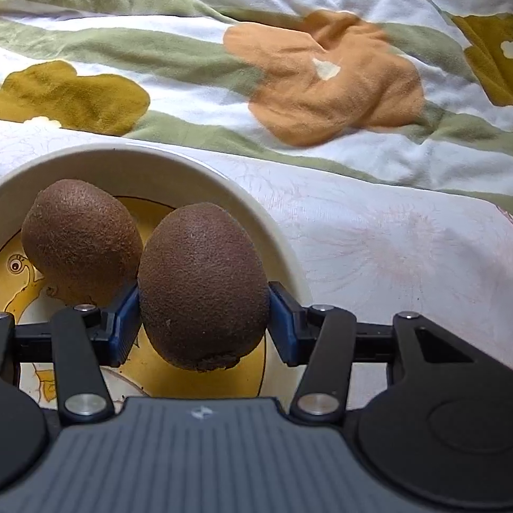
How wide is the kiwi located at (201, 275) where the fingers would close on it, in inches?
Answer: 1.7 inches
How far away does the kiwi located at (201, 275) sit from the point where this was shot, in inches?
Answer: 4.7 inches
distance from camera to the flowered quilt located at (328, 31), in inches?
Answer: 21.1 inches
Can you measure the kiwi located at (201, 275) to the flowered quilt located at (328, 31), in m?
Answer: 0.535 meters
